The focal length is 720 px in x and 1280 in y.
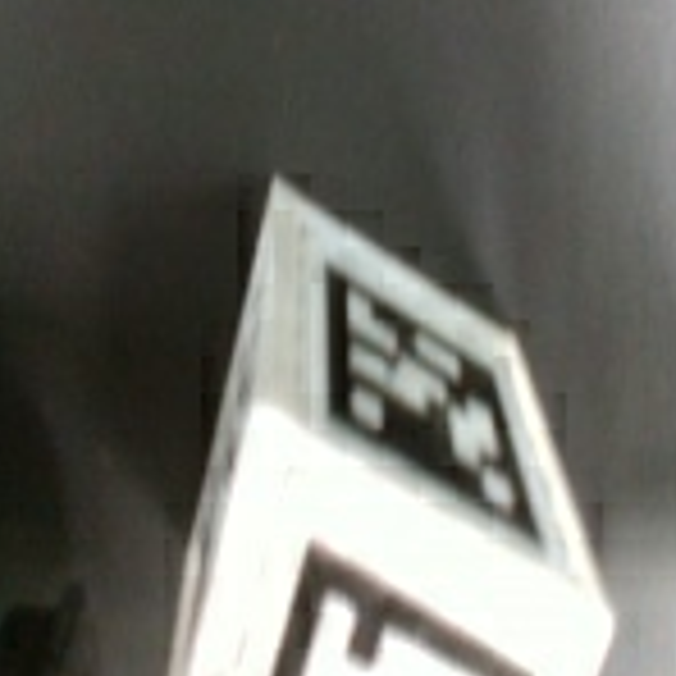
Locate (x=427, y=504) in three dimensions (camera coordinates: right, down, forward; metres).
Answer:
(0.007, 0.007, 0.056)

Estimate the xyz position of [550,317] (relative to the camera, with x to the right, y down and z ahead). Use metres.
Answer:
(0.025, -0.001, 0.085)

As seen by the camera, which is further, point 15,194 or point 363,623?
point 15,194

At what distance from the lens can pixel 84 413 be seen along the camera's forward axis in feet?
0.283

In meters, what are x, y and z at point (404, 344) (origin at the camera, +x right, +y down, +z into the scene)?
(0.007, 0.000, 0.071)

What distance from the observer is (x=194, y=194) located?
80mm

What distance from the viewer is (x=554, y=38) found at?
77mm

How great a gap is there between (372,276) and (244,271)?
0.050 feet

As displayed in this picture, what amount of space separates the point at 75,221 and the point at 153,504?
22mm

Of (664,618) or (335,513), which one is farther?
(664,618)

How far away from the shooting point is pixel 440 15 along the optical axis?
2.98 inches

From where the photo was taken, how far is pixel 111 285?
0.082 metres

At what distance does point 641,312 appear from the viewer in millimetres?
85

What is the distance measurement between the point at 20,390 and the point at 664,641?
0.273ft

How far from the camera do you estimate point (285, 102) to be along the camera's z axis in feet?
0.255

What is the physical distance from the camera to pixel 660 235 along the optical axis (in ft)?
0.271

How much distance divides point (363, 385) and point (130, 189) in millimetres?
32

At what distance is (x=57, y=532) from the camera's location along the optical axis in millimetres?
90

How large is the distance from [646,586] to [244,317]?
5.6cm
